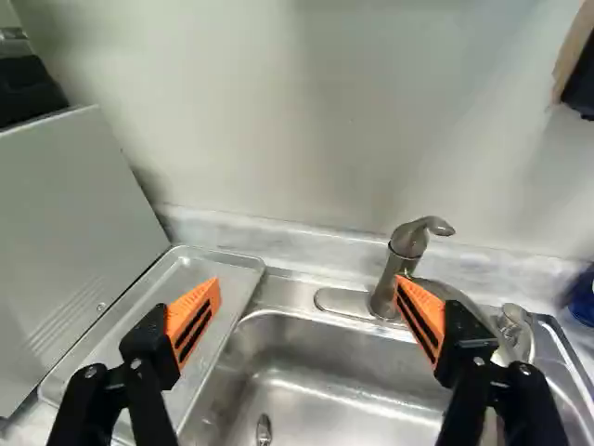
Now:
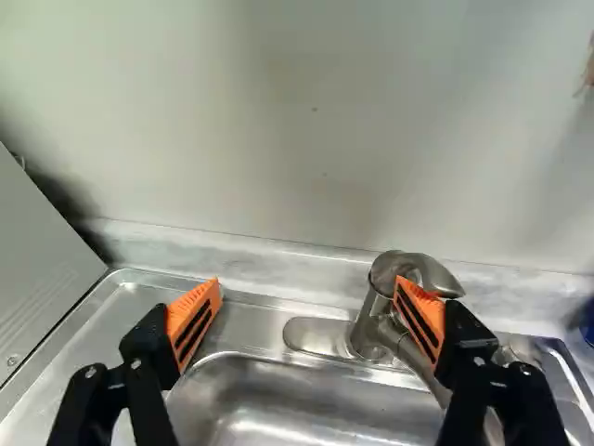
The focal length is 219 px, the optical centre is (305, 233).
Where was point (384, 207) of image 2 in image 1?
[401, 196]
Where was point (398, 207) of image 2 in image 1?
[412, 197]
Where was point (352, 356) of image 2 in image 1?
[371, 316]
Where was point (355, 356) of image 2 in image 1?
[374, 316]
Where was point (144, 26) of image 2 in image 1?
[237, 61]
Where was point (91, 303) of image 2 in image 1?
[157, 270]
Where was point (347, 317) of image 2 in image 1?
[366, 289]
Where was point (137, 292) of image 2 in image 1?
[191, 265]
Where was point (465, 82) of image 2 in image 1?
[461, 102]
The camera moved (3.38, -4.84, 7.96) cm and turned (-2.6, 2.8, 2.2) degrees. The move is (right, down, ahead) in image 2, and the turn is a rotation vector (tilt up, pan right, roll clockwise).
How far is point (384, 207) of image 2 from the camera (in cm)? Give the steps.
Same point in image 1: (401, 196)
Lens distortion: small
With the camera's turn undone = (401, 196) rotated by (2.6, -2.8, -2.2) degrees = (388, 183)
Shift in y = 183 - 207 = -24 px
Pixels from centre = 183 - 233 = -50 px
Depth = (focal length * move down - pixels from centre * move ahead) / shift = (219 * (-4.84) - (-50) * 7.96) / (-24) = (-1059.96 - (-398)) / (-24) = -661.96 / (-24) = 27.6 cm
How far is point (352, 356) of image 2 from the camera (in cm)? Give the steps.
Same point in image 1: (371, 316)
Lens distortion: small
With the camera's turn undone = (371, 316) rotated by (2.6, -2.8, -2.2) degrees = (361, 301)
Shift in y = 301 - 356 = -55 px
Pixels from centre = 301 - 233 = 68 px
Depth = (focal length * move down - pixels from centre * move ahead) / shift = (219 * (-4.84) - 68 * 7.96) / (-55) = (-1059.96 - 541.28) / (-55) = -1601.24 / (-55) = 29.1 cm
